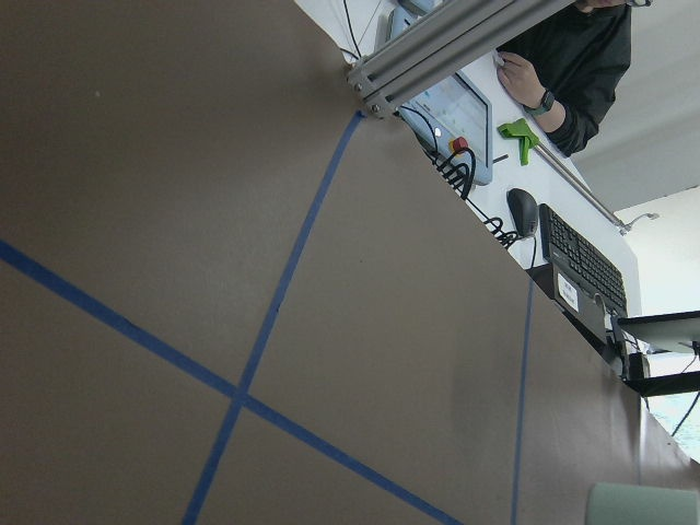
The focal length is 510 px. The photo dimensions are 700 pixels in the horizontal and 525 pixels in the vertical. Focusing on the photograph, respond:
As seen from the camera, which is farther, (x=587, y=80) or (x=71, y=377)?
(x=587, y=80)

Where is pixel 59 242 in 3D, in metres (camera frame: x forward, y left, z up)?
(0.326, 0.187, 0.014)

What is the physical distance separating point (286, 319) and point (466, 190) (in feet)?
1.29

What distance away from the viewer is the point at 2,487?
273 mm

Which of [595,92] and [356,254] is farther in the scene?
[595,92]

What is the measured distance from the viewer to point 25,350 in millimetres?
298

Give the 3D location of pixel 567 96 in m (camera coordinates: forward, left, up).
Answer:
(1.348, -0.577, 0.447)

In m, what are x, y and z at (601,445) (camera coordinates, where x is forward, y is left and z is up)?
(0.810, -0.402, -0.290)

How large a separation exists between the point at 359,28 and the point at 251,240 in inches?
21.84

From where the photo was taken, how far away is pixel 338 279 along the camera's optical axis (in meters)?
0.49

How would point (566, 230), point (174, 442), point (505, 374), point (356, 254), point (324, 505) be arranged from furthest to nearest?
point (566, 230)
point (505, 374)
point (356, 254)
point (324, 505)
point (174, 442)

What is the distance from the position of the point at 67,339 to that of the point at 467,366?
44.0 cm

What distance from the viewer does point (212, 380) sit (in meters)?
0.38

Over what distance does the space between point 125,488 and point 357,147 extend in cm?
40.0

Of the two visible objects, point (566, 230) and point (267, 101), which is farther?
point (566, 230)

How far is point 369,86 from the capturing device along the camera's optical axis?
578 mm

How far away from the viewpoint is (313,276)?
0.47m

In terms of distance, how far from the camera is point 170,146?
40.2 centimetres

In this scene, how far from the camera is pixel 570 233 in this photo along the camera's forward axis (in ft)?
3.98

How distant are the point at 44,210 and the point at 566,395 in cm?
72.8

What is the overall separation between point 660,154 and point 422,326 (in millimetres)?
2109

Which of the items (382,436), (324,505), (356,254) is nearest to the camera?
(324,505)

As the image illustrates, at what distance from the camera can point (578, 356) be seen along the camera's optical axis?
842 millimetres
